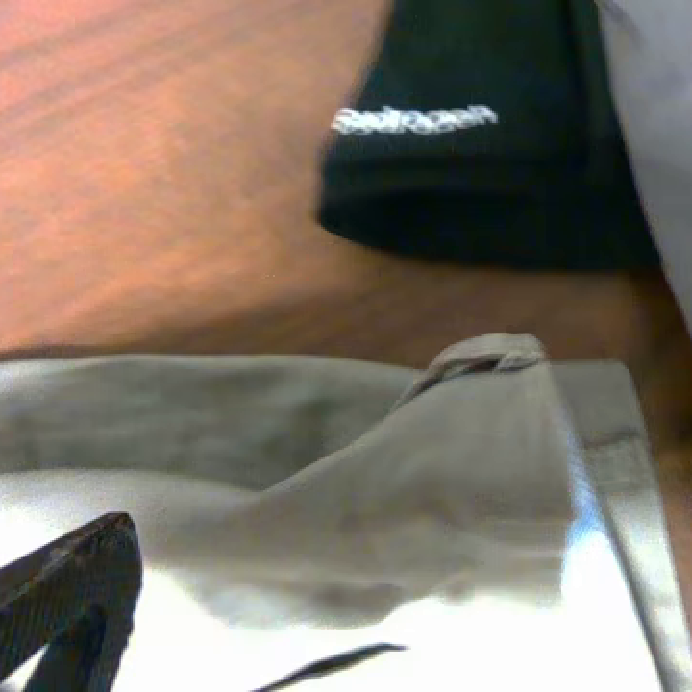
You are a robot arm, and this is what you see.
Does the cloth seen at (479,175) lie left or right of the jaws?
right
If the hand keeps moving straight where it points, how far until the fingertips are level with the cloth seen at (479,175)? In centimetres, please. Round it. Number only.
12
